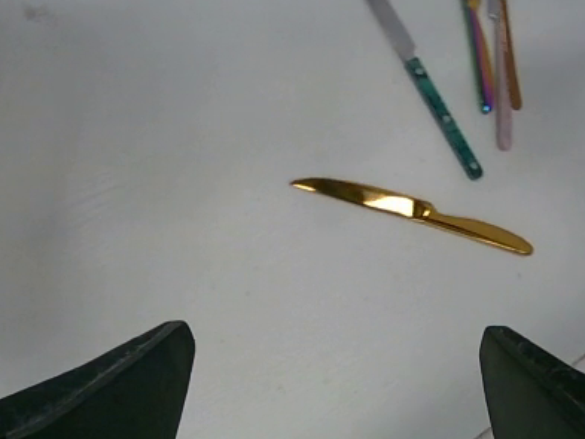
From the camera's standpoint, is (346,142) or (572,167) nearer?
(346,142)

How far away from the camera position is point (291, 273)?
0.442 metres

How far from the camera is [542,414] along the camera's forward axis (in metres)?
0.095

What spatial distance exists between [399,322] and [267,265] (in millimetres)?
114

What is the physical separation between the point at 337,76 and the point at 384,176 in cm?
8.9

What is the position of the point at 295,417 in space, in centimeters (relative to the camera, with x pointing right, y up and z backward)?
(0.2, -14.6, -42.1)

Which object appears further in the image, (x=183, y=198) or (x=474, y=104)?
(x=474, y=104)

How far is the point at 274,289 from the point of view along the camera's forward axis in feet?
1.433

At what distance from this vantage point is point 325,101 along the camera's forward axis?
0.474 meters

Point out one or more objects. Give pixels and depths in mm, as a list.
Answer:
- gold knife (411, 215): 472 mm
- teal-handled knife (411, 60): 495 mm

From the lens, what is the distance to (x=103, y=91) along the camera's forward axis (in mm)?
440

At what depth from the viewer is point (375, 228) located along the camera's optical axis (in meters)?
0.463

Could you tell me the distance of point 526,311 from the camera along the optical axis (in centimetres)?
47.7

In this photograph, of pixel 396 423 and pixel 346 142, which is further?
pixel 346 142

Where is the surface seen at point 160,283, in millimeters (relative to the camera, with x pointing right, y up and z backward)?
(-93, -46, -421)

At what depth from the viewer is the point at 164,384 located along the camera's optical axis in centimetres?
13.2

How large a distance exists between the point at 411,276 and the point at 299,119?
152mm

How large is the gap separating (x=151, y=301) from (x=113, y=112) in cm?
13.8
